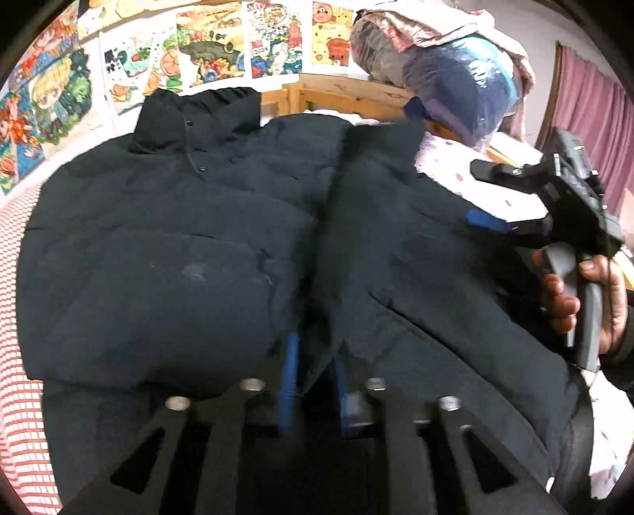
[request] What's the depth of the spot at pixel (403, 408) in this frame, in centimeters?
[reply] Close to 6 cm.
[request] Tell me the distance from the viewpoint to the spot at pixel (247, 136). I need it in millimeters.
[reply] Roughly 348 mm.
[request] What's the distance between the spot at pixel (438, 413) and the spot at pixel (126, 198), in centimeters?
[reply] Roughly 32 cm.
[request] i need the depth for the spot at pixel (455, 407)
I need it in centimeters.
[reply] Close to 6 cm.
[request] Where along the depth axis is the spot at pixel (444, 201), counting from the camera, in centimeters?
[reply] It's 29 cm away.
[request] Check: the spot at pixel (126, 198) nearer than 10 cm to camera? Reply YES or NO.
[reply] NO.
